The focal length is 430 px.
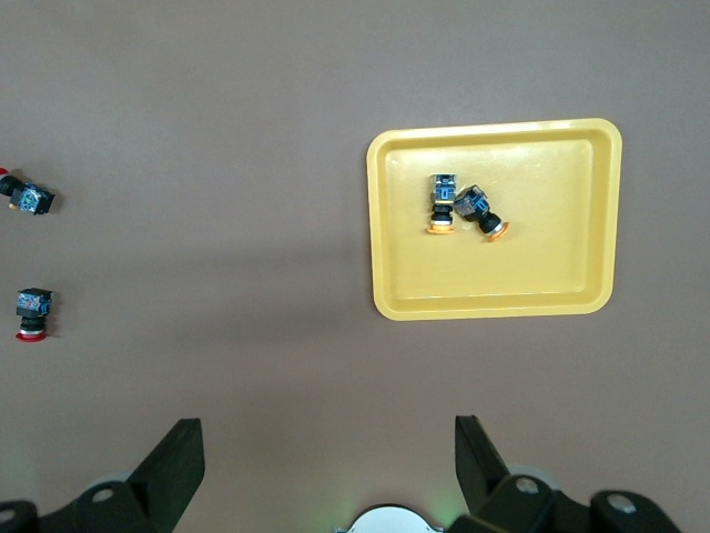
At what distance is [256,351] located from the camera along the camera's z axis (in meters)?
0.672

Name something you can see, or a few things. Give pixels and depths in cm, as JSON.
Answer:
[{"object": "yellow tray", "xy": [555, 278], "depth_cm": 62.0}]

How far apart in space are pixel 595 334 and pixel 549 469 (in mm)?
234

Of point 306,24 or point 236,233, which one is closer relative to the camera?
point 306,24

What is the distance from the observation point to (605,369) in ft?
2.111

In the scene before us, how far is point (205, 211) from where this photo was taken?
24.81 inches

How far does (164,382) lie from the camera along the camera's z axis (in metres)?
0.693

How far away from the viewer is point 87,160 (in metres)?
0.625

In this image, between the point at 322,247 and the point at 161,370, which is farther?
the point at 161,370

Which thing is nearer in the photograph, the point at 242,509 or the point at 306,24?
the point at 306,24

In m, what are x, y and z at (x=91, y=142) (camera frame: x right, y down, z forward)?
(-0.388, -0.183, 0.620)

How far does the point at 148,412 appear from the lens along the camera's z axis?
2.317 feet

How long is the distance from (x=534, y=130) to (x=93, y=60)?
2.011ft

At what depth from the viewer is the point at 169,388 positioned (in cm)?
69.5

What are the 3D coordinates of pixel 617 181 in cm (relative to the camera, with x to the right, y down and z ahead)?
(34.6, -11.6, 56.8)

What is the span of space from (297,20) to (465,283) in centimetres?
43.0

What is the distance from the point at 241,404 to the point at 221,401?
3.3 cm

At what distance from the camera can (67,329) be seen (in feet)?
2.244
